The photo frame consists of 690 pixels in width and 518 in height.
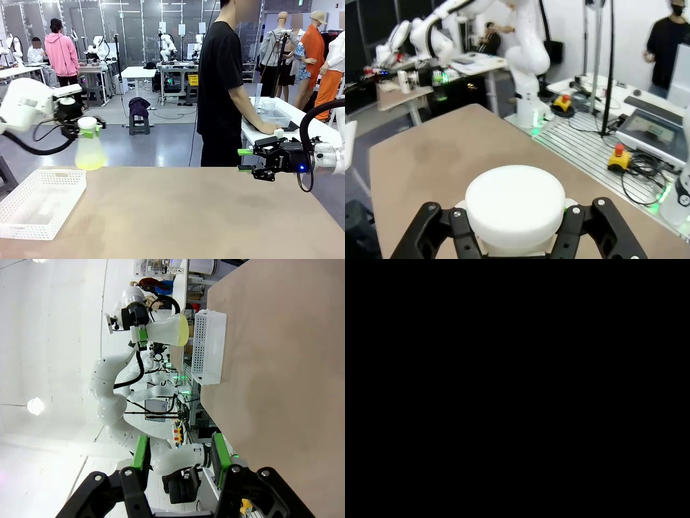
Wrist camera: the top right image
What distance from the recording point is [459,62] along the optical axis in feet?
7.329

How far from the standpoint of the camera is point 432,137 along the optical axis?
29.56 inches

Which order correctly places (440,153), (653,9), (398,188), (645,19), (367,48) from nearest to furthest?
(398,188) → (440,153) → (653,9) → (645,19) → (367,48)

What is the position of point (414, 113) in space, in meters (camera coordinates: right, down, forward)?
(-0.928, -0.185, 1.614)

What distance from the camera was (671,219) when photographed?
44.3 cm

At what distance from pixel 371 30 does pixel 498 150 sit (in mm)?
4416

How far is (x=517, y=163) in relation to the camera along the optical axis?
0.597 m

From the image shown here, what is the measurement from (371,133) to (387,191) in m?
2.922

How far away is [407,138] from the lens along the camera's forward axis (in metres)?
0.762

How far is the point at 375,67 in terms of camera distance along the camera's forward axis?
287.9 centimetres

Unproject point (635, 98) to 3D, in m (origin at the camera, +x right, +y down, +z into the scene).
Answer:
(0.811, -0.240, 1.138)

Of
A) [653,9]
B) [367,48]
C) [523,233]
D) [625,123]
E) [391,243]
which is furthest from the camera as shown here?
[367,48]

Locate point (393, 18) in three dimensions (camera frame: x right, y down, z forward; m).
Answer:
(-2.721, -2.547, 3.150)

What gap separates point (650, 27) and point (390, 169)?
2645 mm

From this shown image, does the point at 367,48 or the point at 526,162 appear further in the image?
the point at 367,48

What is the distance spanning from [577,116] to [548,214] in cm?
106.0

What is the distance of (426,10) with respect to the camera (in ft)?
11.886

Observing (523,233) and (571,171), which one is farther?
(571,171)

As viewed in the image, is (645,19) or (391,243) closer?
(391,243)

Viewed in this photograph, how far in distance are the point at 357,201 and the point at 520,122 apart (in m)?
1.250

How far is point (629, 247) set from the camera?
2.74 inches

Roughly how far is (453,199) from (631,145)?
76.3cm

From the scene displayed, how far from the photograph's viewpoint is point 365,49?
9.883 feet
